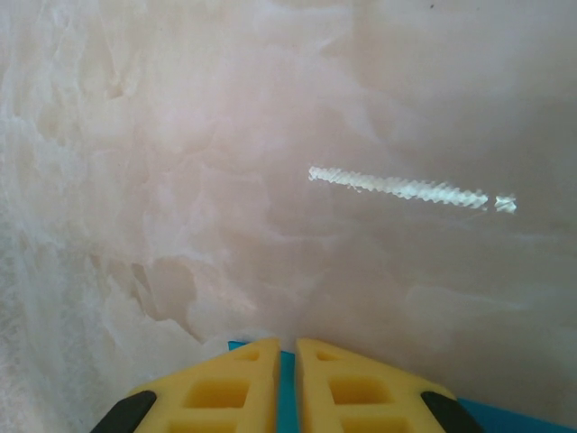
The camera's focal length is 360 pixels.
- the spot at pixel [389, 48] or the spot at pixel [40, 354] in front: the spot at pixel [389, 48]
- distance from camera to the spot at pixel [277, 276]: 96 millimeters
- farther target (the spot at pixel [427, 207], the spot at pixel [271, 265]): the spot at pixel [271, 265]
